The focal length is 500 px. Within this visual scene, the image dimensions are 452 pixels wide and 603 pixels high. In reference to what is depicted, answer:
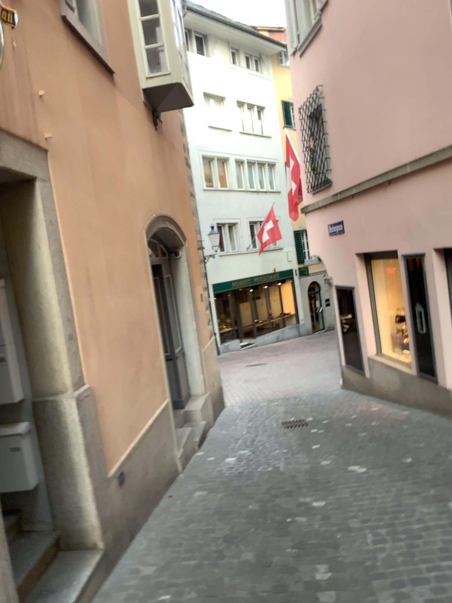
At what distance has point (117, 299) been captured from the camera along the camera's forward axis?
4.19 m

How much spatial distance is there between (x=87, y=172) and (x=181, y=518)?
2879 mm

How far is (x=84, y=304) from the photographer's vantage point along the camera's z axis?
3539mm

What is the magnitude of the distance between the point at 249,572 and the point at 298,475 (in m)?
1.80

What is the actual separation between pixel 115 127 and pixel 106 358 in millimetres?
2317

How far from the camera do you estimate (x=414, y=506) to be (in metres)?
3.74

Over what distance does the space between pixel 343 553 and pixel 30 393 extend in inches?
89.6

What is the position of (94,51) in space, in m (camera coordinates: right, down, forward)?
(-1.20, -2.23, 4.47)

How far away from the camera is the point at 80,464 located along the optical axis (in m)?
3.19

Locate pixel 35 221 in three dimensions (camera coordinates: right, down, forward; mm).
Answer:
(-1193, -488, 3086)

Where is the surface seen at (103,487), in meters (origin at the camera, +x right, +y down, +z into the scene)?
(-0.85, 1.30, 3.42)

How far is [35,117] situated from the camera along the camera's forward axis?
3055 millimetres

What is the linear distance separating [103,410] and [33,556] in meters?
1.03

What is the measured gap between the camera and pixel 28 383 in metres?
3.27

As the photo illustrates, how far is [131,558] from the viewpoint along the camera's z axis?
11.2ft

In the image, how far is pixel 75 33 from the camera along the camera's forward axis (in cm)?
403

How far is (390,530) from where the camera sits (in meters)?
3.41
